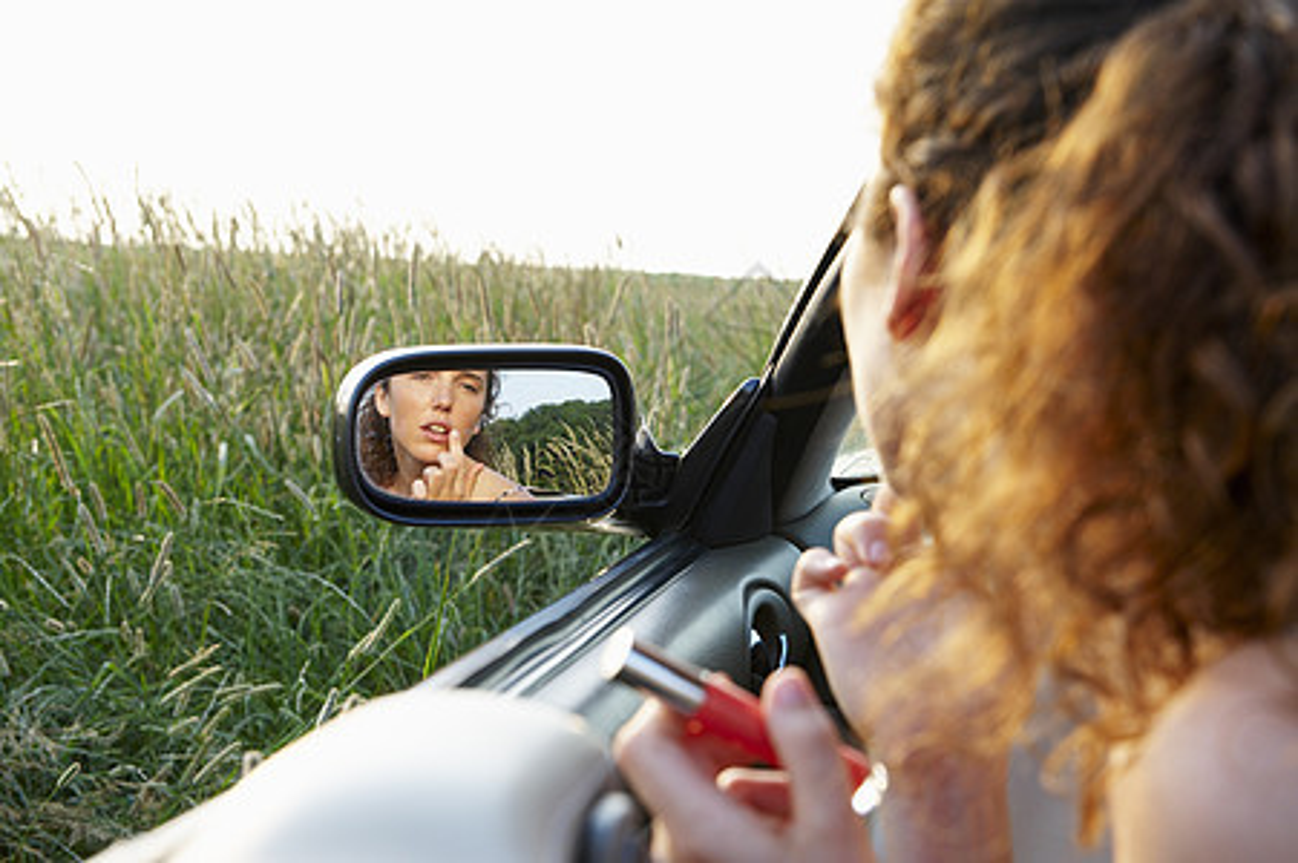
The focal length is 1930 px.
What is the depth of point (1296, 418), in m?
0.658
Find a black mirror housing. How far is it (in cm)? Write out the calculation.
Location: (473, 407)
Edge pixels: (335, 435), (634, 432)
Size in pixels = √((634 - 335)² + (435 - 432)²) = 299 px
Physical size ≈ 21.0 cm
Distance = focal length · physical size / size in pixels = 1930 · 21.0 / 299 = 135.6 cm
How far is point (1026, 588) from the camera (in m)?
0.727
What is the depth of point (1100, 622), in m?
0.723
